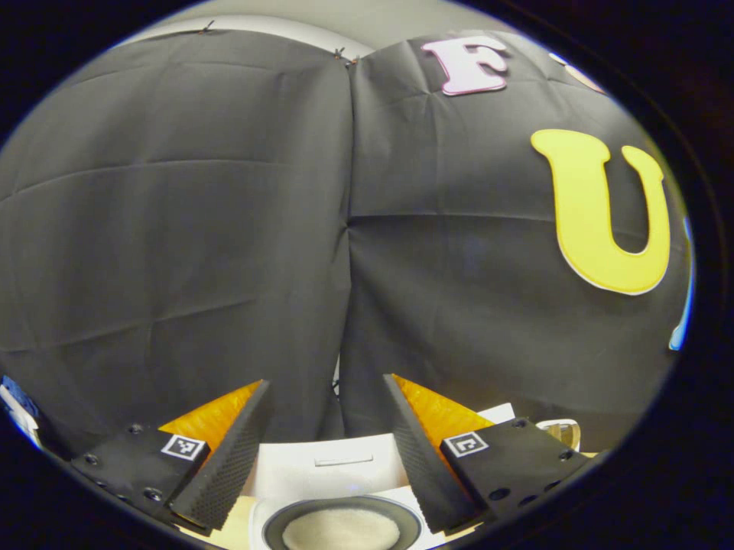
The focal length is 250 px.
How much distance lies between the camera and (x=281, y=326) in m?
0.59

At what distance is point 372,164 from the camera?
1.993ft

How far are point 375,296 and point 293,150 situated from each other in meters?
0.50

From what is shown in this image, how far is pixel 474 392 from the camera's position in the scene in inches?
19.32

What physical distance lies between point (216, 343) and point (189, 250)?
267mm

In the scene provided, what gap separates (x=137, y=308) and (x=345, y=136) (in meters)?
0.76

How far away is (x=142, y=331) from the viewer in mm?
370

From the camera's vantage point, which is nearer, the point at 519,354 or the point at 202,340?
the point at 519,354

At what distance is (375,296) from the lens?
2.129 ft

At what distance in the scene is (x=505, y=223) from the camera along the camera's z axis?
417 millimetres

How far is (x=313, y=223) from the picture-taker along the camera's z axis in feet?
1.99

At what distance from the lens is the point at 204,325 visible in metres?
0.47

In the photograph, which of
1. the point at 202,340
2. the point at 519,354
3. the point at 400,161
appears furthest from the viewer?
the point at 400,161

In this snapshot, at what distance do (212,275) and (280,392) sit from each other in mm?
422

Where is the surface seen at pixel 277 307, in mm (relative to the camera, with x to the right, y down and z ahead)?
(-224, 93, 576)

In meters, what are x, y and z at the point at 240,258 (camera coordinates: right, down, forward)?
(-0.293, -0.045, 0.513)

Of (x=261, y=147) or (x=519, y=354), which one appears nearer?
(x=519, y=354)
